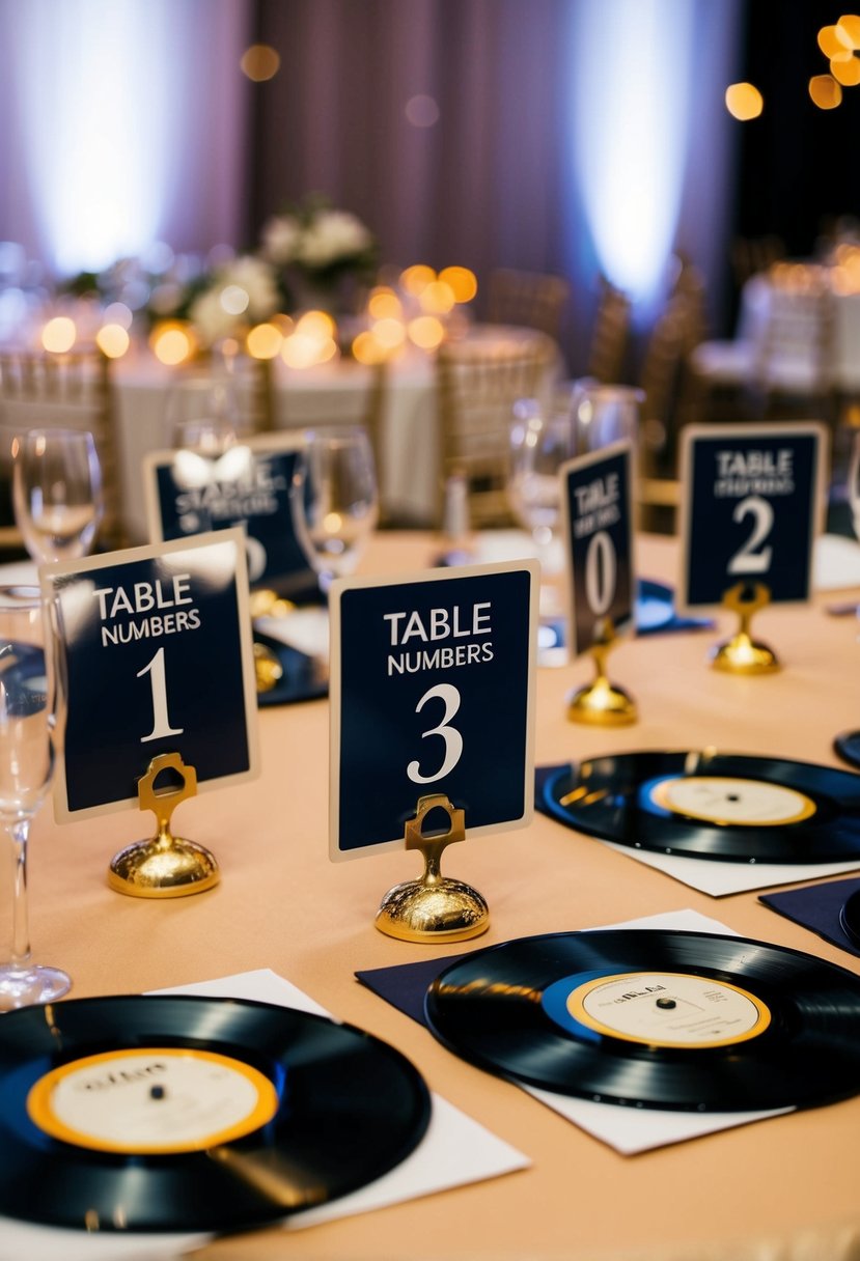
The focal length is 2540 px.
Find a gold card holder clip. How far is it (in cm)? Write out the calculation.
Location: (164, 847)
Opposite edges: (159, 897), (170, 753)
Apparent size = sqrt((170 - 159)**2 + (897 - 753)**2) = 144 px
Real size ~ 6.5 cm
Distance = focal length * real size / apparent size = 2540 * 6.5 / 144 = 114.7 cm
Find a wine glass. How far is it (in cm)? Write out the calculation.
Location: (542, 505)
Opposite edges: (533, 398), (551, 664)
Apparent size = sqrt((551 - 533)**2 + (664 - 398)**2) = 267 px
Real size ~ 17.3 cm
Distance = focal length * real size / apparent size = 2540 * 17.3 / 267 = 164.6 cm
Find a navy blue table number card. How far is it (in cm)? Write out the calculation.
Location: (431, 701)
Opposite edges: (392, 847), (468, 567)
Apparent size = sqrt((468 - 392)**2 + (847 - 567)**2) = 290 px
Real size ~ 12.8 cm
Distance = focal length * real size / apparent size = 2540 * 12.8 / 290 = 112.1 cm
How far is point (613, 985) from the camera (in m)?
1.02
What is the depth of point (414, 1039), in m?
0.99
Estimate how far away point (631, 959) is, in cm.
103.9
